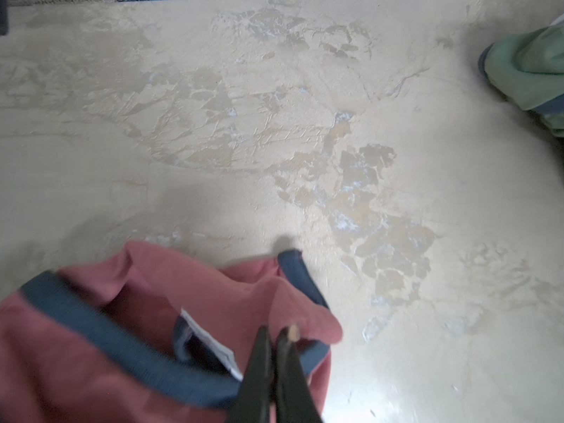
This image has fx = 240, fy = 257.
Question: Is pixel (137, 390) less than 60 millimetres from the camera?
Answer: No.

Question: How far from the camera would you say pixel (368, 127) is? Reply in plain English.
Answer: It's 246 millimetres away.

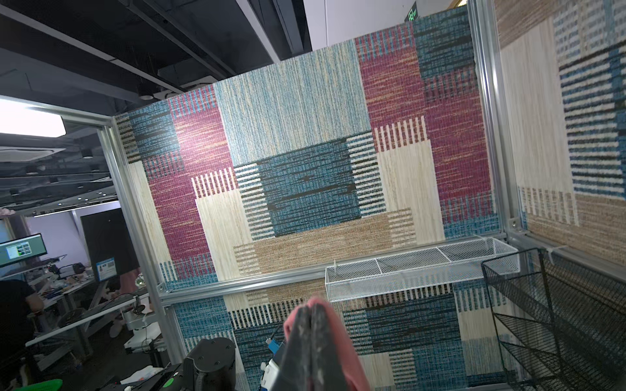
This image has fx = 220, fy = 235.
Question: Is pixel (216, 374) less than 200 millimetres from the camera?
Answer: No.

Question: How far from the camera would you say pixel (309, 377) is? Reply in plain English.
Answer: It's 67 millimetres away.

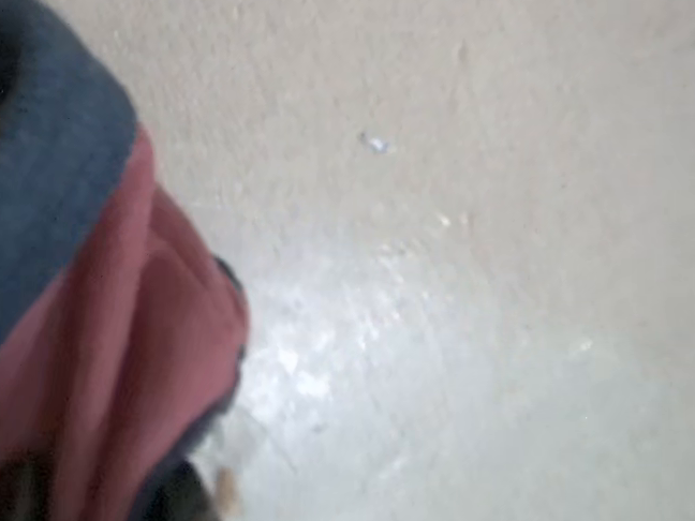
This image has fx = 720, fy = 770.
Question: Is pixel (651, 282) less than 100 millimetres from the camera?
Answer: No.

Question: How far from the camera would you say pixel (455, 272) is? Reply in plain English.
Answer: It's 127 millimetres away.

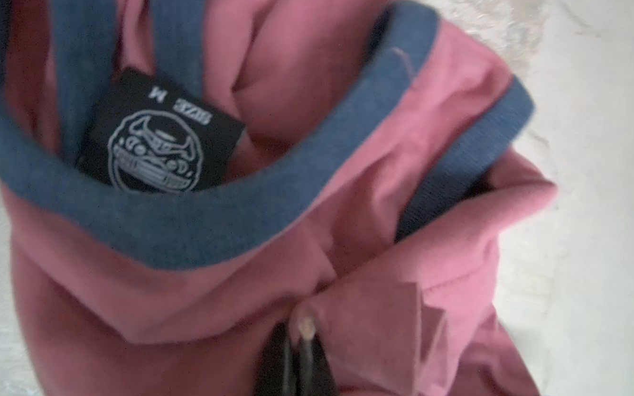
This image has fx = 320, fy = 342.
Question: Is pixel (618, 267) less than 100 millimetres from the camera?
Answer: No.

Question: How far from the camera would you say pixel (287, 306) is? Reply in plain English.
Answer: It's 98 millimetres away.

